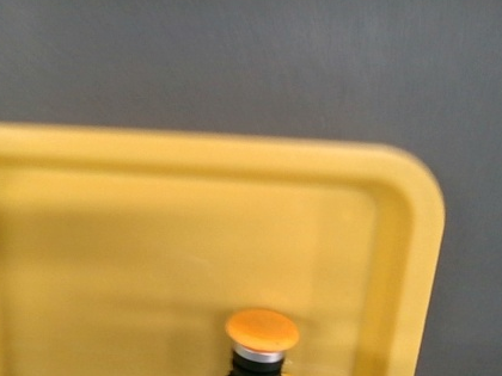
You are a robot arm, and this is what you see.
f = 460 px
**Question:** Please report the distance between the lens and the yellow button. In millimetres, please. Tell me briefly.
**Answer:** Maybe 246 mm.

**Question:** Please report the distance between the lens and the yellow tray. In millimetres, please. Tell me briefly.
**Answer:** Maybe 268 mm.

**Question:** What width must the gripper clear to close on the yellow button? In millimetres, please. Tell me briefly.
**Answer:** 38 mm, roughly.

